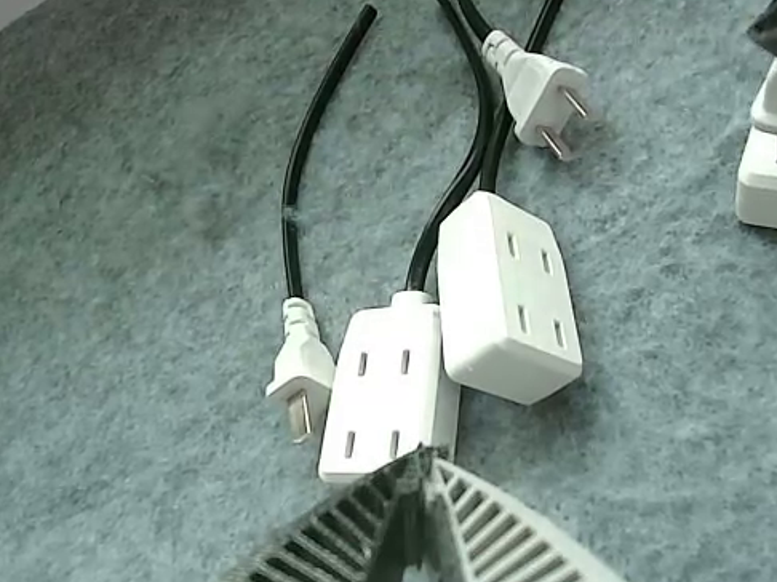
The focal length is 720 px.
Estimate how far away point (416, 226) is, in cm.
22.2
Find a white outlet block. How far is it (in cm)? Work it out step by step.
Location: (384, 384)
Edges: (333, 380), (458, 399)
Span in pixels = sqrt((458 - 333)^2 + (399 - 380)^2) = 126 px
True span: about 3.3 cm
Distance from the camera = focal length * true span / span in pixels = 720 * 3.3 / 126 = 18.9 cm
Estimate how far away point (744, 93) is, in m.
0.195
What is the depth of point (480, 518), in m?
0.108
